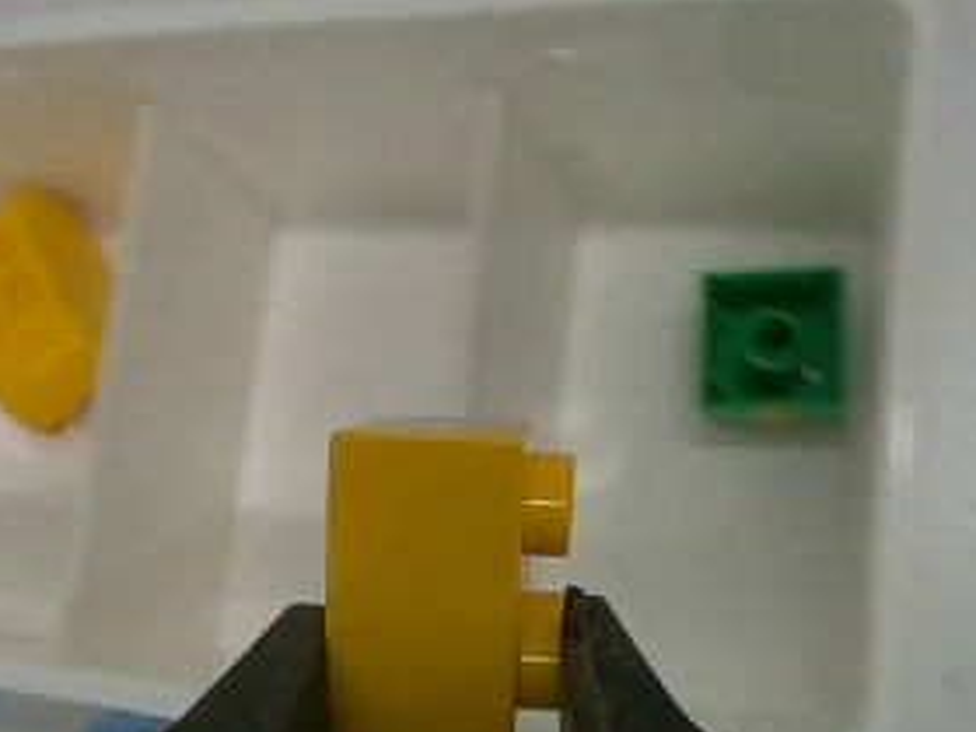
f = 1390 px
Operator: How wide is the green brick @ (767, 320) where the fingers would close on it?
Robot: Best guess: 3.1 cm.
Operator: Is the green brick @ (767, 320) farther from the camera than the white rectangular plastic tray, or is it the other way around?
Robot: I'd go with the white rectangular plastic tray.
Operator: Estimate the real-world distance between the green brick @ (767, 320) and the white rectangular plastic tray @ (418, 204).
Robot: They're about 10.3 cm apart.
